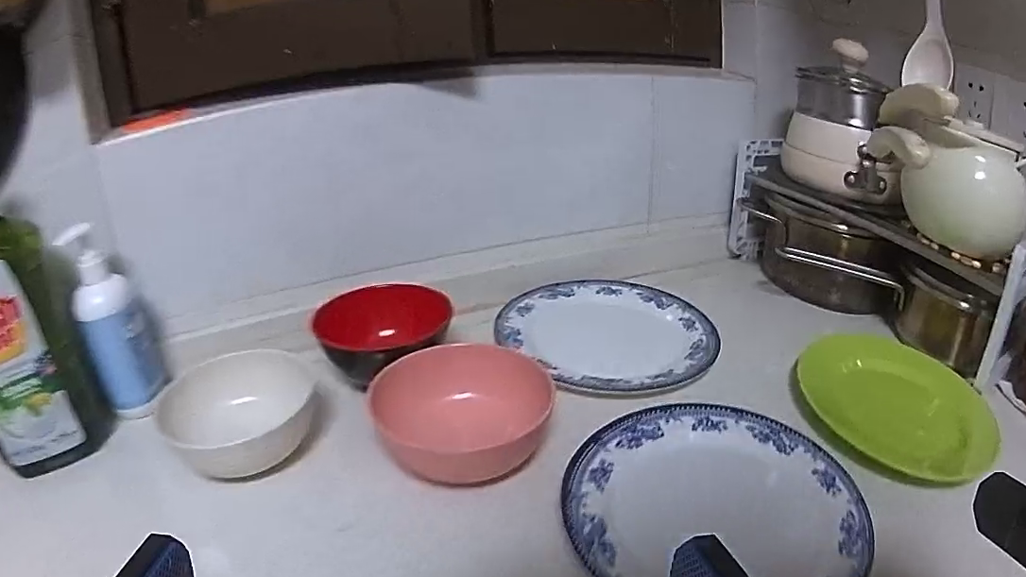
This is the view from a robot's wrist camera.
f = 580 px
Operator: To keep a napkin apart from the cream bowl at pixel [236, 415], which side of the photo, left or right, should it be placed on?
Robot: right
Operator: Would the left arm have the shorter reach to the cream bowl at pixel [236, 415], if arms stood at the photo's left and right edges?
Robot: yes
